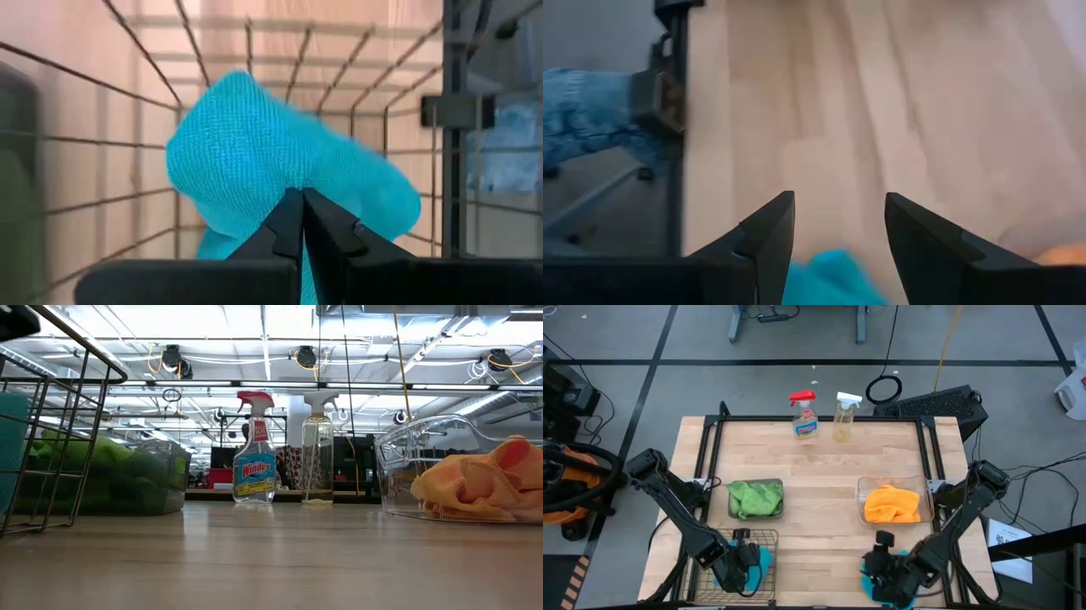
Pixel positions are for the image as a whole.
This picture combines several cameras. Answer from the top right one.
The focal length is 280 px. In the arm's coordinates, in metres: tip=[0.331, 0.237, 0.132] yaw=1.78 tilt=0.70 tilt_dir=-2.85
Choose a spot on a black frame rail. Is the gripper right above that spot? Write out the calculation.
Black frame rail: pixel (670, 127)
Spot straight below the gripper: (839, 228)
Gap right in the picture: about -0.151 m
Gap up in the picture: about 0.085 m
Picture right, in the arm's axes = (cos(yaw), sin(yaw)) = (cos(1.78), sin(1.78)) = (-0.208, 0.978)
Picture up, in the arm's axes = (-sin(yaw), cos(yaw)) = (-0.978, -0.208)
Move = gap right * picture right + gap up * picture up = -0.151 * (-0.208, 0.978) + 0.085 * (-0.978, -0.208) = (-0.052, -0.165) m
New position = tip + move = (0.331, 0.237) + (-0.052, -0.165) = (0.279, 0.072) m
Distance to move = sqrt((-0.052)^2 + (-0.165)^2) = 0.173 m
Lined up (within 0.02 m)? 0.173 >= 0.02, so no
